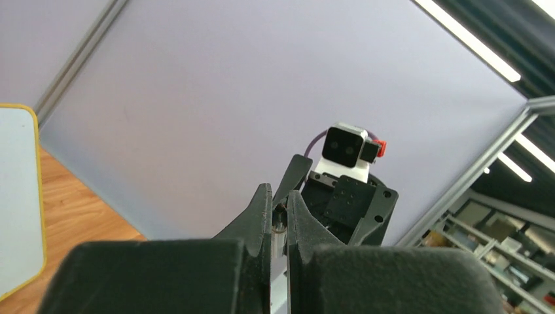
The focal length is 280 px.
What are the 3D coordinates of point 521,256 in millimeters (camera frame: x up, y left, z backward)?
(-1341, -3317, -3867)

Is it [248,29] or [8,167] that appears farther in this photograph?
[248,29]

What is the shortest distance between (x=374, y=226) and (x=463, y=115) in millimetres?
639

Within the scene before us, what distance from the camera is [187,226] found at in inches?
32.39

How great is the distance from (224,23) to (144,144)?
1.337ft

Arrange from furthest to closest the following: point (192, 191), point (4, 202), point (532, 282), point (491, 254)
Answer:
point (491, 254) > point (532, 282) > point (192, 191) > point (4, 202)

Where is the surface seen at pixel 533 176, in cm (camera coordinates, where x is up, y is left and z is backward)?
(-20.3, -300.8, -334.2)

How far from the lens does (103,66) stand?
800 mm

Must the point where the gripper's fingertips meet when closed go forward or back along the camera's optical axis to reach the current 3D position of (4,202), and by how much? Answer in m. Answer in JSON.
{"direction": "forward", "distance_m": 0.247}

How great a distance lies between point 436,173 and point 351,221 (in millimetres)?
580

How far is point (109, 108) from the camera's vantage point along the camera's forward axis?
2.660 feet

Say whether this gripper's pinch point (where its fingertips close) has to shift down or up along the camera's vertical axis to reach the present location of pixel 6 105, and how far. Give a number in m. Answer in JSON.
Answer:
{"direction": "up", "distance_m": 0.096}

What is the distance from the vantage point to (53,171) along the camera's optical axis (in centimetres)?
71.0

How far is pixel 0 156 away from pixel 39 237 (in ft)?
0.48

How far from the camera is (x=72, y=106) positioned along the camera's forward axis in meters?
0.82

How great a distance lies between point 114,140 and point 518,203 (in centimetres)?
528.3

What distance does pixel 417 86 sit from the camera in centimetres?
72.4

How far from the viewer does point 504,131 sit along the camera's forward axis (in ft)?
2.31

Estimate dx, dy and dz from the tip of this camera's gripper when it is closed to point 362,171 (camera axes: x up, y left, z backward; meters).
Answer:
(0.006, -0.091, -0.171)

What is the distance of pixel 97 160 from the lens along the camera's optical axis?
2.721 ft

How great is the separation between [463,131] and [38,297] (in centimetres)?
95.5

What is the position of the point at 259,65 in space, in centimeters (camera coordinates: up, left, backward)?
(25.4, 6.2, -76.0)

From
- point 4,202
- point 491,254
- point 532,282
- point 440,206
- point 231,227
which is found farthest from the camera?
point 491,254

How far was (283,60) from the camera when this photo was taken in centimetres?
75.2

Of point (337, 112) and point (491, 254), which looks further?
point (491, 254)

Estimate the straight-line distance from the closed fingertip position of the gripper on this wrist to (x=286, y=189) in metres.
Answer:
0.12

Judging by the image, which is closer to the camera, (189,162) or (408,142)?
(408,142)
